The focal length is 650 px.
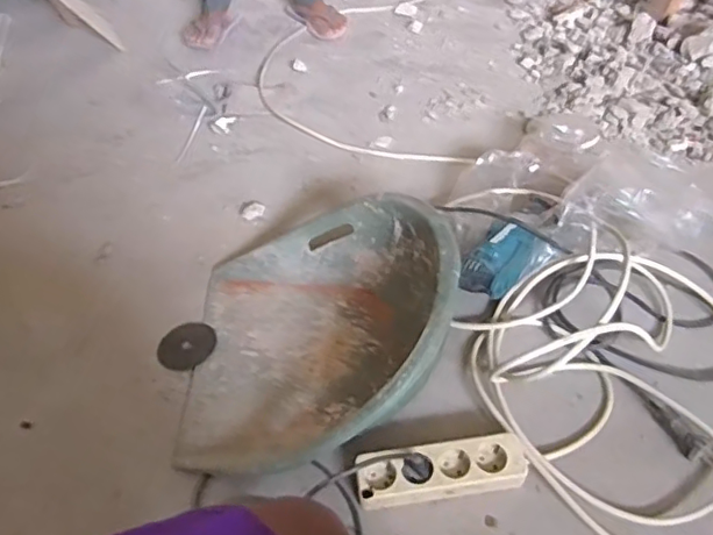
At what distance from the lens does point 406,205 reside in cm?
94.5

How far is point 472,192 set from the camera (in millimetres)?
1139

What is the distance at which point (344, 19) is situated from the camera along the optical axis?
1.780 meters

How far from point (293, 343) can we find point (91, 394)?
0.296 meters

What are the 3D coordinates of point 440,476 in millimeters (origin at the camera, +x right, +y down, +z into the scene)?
(98, 244, 758)

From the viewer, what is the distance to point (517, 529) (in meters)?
0.752

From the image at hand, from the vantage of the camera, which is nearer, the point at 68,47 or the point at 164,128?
the point at 164,128

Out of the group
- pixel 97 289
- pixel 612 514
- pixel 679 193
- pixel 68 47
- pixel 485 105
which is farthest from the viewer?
pixel 68 47

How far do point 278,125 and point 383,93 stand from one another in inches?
10.57

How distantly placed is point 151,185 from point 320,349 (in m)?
0.550

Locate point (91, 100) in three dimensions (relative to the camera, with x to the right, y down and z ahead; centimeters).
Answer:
(-63.9, -40.2, 155.8)

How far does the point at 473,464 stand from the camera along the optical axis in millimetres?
765

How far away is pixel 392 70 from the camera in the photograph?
61.80 inches

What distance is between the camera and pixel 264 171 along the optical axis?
128.8cm

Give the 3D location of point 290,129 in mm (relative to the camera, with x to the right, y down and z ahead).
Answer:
(-143, -297, 1395)

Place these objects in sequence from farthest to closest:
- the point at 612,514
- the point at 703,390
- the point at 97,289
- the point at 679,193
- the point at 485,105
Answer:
the point at 485,105 > the point at 97,289 > the point at 679,193 > the point at 703,390 > the point at 612,514

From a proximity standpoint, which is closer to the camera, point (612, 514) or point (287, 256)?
point (612, 514)

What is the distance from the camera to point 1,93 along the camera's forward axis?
154.5 centimetres

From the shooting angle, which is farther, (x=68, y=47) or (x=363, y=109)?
(x=68, y=47)

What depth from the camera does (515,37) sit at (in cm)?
162.6

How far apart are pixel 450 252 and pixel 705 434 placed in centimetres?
37.8

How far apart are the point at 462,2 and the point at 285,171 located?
0.862 meters

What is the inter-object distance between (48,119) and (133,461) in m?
0.995
